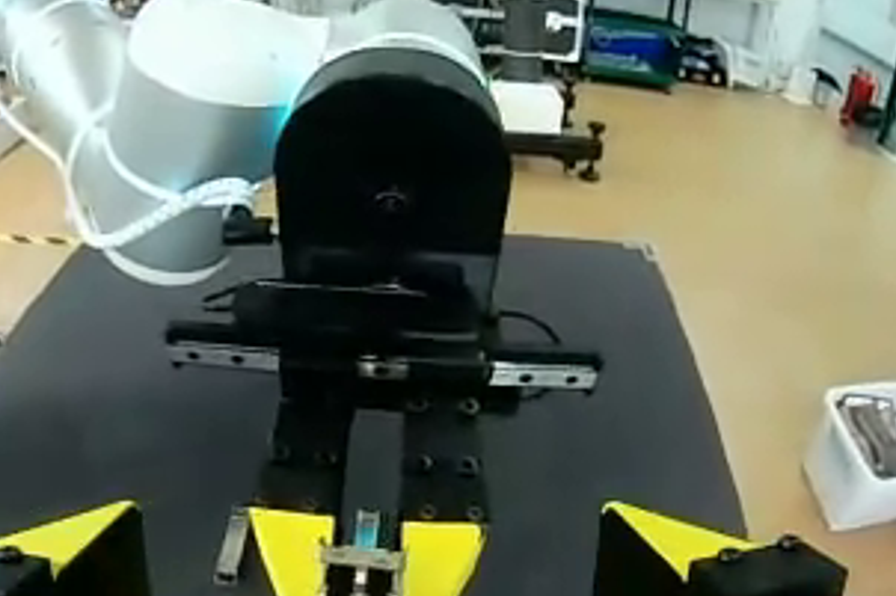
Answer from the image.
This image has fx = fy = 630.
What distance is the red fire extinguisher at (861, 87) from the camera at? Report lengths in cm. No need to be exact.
293 centimetres.
